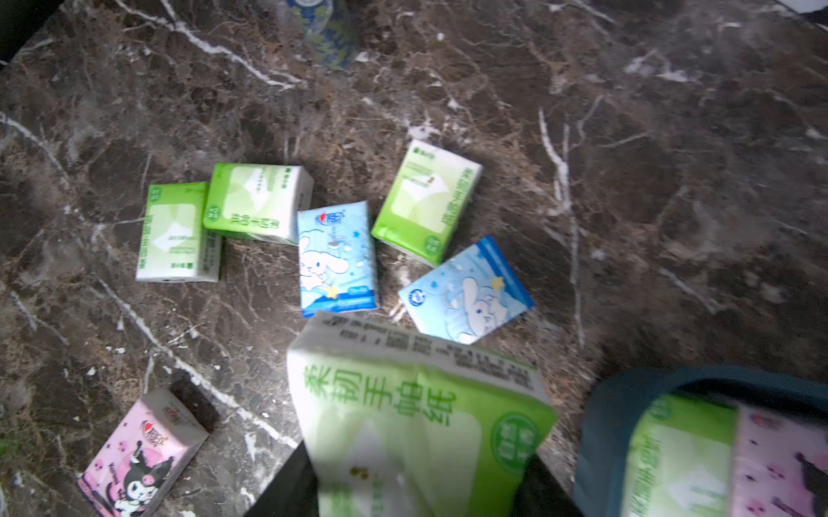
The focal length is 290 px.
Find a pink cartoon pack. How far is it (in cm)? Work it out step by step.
Location: (148, 451)
Edge pixels: (111, 435), (174, 481)
Span in pixels = √((174 − 111)² + (481 − 435)²) = 78 px
Physical span ≈ 5.4 cm
Distance = focal length × physical span / span in pixels = 290 × 5.4 / 78 = 20.1 cm
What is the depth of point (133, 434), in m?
0.205
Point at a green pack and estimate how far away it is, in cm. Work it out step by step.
Location: (435, 182)
Edge pixels: (403, 252), (448, 151)
Span in pixels = √((448 − 403)² + (252 − 151)²) = 111 px
Physical span ≈ 7.2 cm
Distance = focal length × physical span / span in pixels = 290 × 7.2 / 111 = 18.8 cm
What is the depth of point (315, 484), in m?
0.075
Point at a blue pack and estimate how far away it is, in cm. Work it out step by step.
Location: (337, 270)
Edge pixels: (299, 262), (374, 256)
Span in pixels = √((374 − 299)² + (262 − 256)²) = 75 px
Physical span ≈ 5.4 cm
Distance = focal length × physical span / span in pixels = 290 × 5.4 / 75 = 20.9 cm
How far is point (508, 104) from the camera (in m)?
0.232
